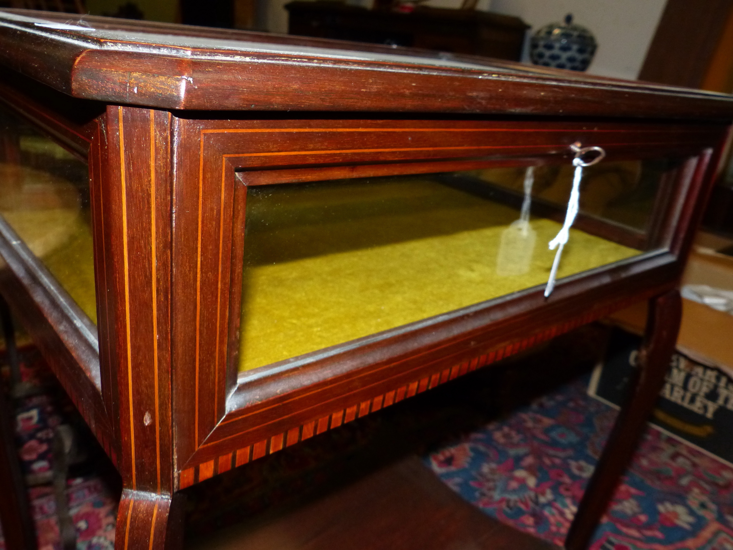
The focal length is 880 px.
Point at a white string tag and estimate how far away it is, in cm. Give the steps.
Position in the image: (571, 209)
Edge pixels: (546, 297), (588, 147)
Size in the image = sqrt((588 - 546)^2 + (297 - 147)^2) = 156 px
Real size ≈ 11.4 cm
Distance from the camera = focal length * real size / size in the image = 880 * 11.4 / 156 = 64.3 cm
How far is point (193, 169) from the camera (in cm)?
43.9
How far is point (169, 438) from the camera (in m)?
0.485
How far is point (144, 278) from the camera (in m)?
0.449
